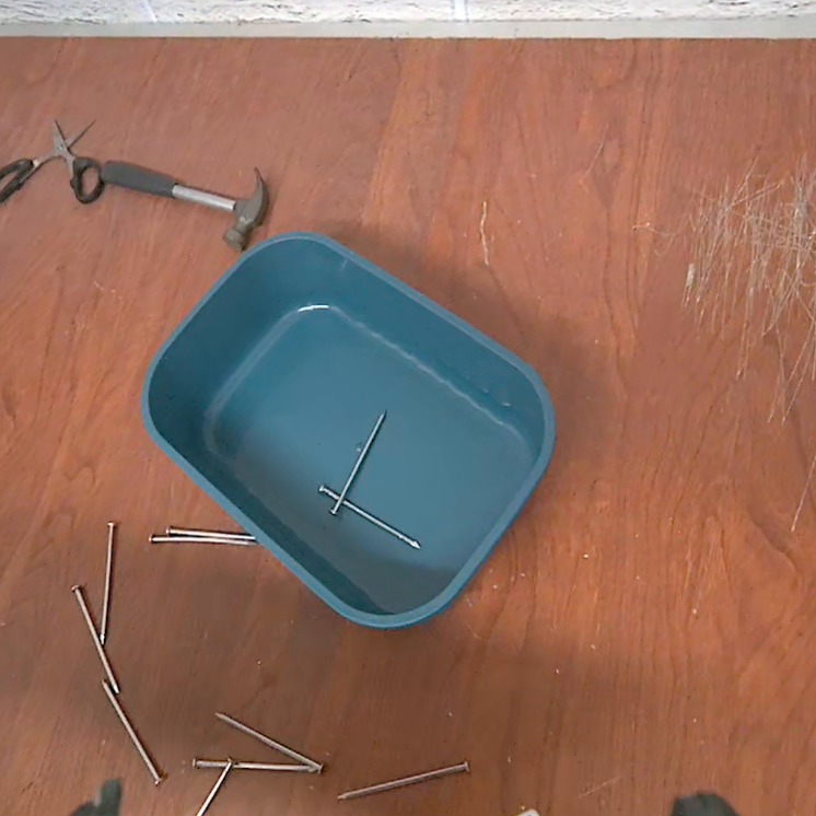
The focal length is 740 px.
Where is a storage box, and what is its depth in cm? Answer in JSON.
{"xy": [318, 350], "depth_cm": 51.9}
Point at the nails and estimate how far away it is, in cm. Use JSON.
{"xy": [404, 782], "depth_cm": 40.1}
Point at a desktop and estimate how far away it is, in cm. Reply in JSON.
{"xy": [750, 632], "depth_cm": 39.8}
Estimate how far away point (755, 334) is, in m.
0.463
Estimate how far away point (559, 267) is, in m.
0.509
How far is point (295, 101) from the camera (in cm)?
62.6
